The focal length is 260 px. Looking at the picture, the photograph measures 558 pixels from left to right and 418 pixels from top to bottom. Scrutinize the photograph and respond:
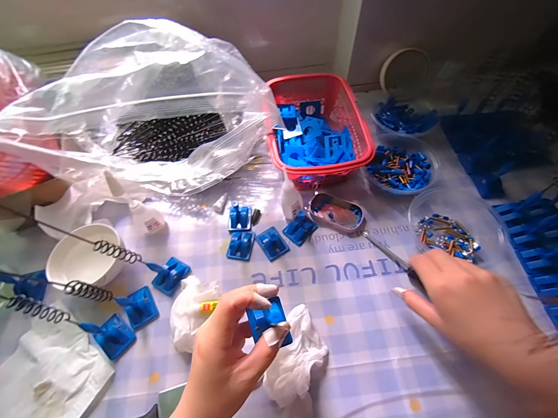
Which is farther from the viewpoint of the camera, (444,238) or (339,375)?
(444,238)

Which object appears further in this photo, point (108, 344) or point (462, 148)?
point (462, 148)

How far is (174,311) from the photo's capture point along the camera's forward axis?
12.40 inches

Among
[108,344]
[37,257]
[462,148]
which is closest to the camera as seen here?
[108,344]

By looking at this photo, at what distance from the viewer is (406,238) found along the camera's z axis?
370 millimetres

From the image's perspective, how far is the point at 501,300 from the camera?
228mm

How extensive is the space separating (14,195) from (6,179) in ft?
0.075

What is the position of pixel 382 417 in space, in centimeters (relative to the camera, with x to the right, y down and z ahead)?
(10.8, 21.9, 27.0)

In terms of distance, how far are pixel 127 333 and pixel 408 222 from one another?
40.4 cm

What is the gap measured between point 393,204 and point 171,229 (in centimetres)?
34.7

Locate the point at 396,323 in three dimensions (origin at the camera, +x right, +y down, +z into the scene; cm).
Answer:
(14.4, 14.1, 31.5)

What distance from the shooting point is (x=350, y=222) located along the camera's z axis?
387 millimetres

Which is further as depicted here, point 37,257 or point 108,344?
point 37,257

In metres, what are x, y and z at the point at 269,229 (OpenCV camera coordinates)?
(-0.014, 0.030, 0.386)

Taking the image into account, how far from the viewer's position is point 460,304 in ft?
0.775

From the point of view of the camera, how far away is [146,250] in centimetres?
37.5

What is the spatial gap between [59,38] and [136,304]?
60.2 cm

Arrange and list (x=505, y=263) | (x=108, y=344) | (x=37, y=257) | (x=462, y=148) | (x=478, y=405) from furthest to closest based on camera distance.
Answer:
(x=462, y=148)
(x=37, y=257)
(x=505, y=263)
(x=108, y=344)
(x=478, y=405)

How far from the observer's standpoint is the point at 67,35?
0.552 m

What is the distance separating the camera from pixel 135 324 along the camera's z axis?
325 mm

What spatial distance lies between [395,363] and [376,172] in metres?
0.262

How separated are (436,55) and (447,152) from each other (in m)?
0.480

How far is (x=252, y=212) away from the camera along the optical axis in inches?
15.68
